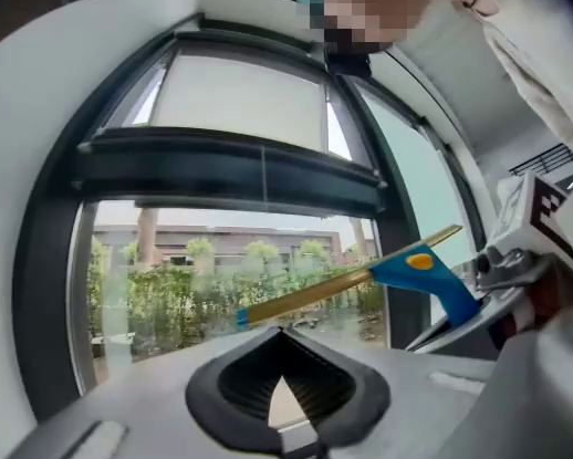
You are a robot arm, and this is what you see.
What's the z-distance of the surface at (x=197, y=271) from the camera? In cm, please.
Around 34.6 centimetres.
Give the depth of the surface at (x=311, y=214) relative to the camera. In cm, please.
47.1 centimetres, roughly.
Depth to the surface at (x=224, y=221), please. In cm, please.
Looks like 38.9 centimetres.
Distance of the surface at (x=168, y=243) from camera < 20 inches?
yep
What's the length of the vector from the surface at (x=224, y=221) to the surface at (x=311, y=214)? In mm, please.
Approximately 238 millimetres.
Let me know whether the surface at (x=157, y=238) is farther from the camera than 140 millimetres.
yep
